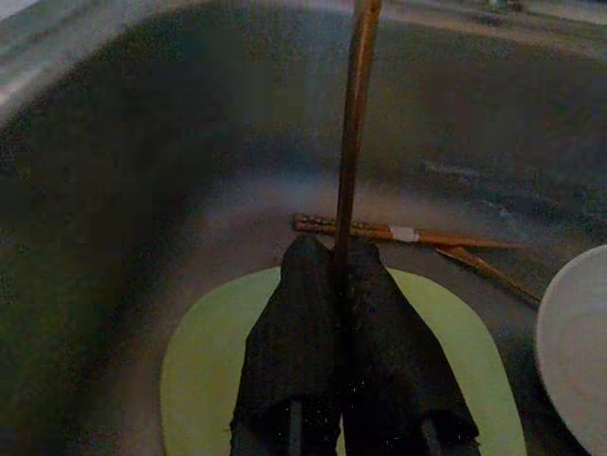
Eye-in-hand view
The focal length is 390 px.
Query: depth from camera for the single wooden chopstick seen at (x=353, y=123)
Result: I'd say 7.3 centimetres.
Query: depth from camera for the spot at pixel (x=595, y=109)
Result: I'd say 27.4 centimetres.
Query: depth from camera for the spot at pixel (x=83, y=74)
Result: I'd say 17.0 centimetres.
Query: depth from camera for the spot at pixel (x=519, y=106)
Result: I'd say 27.9 centimetres.
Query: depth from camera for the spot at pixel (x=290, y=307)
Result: I'd say 6.8 centimetres.
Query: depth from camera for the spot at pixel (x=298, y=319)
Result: I'd say 6.5 centimetres.
